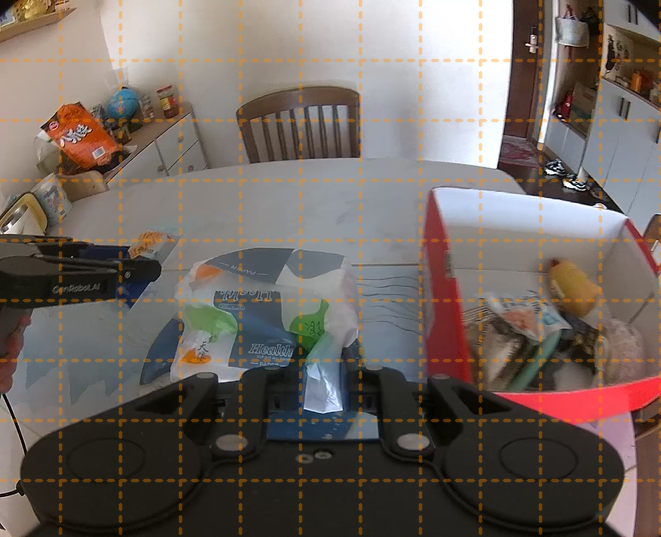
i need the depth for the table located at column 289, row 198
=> roughly 0.487 metres
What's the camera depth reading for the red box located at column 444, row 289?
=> roughly 0.223 metres
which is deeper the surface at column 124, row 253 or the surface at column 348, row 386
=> the surface at column 124, row 253
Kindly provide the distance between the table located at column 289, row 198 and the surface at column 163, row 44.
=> roughly 1.048 metres
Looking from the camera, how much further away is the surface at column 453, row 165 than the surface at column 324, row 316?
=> roughly 0.386 metres
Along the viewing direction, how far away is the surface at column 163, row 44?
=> roughly 0.815 metres
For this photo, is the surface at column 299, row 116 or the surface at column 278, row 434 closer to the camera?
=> the surface at column 278, row 434
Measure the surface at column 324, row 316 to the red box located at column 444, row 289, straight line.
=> roughly 0.126 metres
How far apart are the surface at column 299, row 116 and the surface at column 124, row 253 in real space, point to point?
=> roughly 1.017 metres
